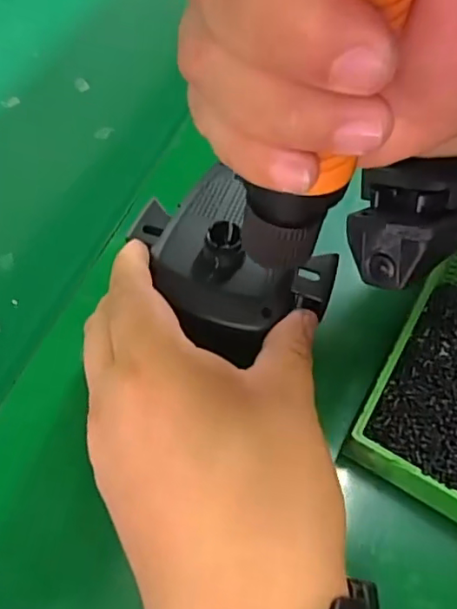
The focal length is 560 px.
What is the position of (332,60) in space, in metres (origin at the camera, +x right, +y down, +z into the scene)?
(0.022, -0.052, 0.116)

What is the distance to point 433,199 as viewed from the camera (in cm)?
21.0

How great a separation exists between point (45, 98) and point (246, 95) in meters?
0.332

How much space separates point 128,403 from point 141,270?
0.069 meters

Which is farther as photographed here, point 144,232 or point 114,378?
point 144,232

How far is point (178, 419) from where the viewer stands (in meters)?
0.181

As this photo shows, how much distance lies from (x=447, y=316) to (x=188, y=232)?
13.6cm

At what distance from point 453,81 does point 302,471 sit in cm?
12.1

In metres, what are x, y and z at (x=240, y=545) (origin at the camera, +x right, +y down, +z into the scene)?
(0.002, 0.067, 0.167)

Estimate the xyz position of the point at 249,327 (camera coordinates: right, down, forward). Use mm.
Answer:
(8, 9, 244)

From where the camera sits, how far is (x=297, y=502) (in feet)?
0.584

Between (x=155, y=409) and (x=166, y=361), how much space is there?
1.8cm

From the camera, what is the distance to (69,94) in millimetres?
414

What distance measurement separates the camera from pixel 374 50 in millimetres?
115

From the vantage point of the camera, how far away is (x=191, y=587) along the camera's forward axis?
171mm

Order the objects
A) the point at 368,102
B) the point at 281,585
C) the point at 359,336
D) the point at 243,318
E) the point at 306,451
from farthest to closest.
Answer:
the point at 359,336
the point at 243,318
the point at 306,451
the point at 281,585
the point at 368,102

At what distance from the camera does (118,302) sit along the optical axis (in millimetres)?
215

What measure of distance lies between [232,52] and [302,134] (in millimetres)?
26

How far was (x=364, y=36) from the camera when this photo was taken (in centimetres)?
11.4

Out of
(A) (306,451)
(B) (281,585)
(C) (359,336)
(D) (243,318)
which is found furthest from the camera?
(C) (359,336)

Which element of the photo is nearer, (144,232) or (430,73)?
(430,73)

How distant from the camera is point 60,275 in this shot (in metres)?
0.327

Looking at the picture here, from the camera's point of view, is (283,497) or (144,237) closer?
(283,497)
